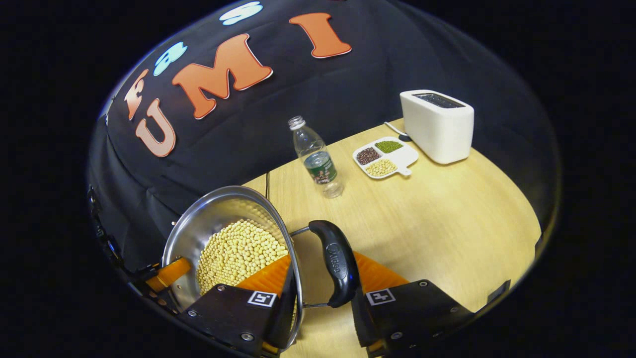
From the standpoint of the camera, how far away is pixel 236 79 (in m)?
0.378

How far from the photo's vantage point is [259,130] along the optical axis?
53.8cm

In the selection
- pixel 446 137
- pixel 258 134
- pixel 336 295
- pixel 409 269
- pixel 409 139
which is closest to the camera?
pixel 336 295

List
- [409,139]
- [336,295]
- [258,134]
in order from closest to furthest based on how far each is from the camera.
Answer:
1. [336,295]
2. [409,139]
3. [258,134]

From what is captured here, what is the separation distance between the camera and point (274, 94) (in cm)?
46.3

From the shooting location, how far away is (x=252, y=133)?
53.7cm

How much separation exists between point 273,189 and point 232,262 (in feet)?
1.095

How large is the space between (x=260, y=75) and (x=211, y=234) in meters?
0.543

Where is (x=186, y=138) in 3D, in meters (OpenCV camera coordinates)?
(-0.557, -0.208, 0.467)

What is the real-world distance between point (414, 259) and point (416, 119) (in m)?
0.351

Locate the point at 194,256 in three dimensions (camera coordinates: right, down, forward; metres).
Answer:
(-0.225, 0.151, 0.190)

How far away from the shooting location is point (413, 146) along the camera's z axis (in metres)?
0.388

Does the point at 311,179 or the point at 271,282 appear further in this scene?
the point at 311,179

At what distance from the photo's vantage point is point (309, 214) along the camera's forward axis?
368 mm

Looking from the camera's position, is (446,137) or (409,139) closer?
(446,137)

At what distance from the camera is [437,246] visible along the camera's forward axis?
0.191 meters

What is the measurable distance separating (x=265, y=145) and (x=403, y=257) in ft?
1.965

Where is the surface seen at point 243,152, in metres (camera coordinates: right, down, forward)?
(-0.303, -0.139, 0.580)

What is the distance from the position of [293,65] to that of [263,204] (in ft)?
1.770

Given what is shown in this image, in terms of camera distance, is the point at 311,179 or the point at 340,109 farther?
the point at 340,109

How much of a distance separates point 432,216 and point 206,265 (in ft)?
1.373

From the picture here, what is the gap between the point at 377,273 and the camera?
0.089m

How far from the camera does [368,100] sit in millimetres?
538
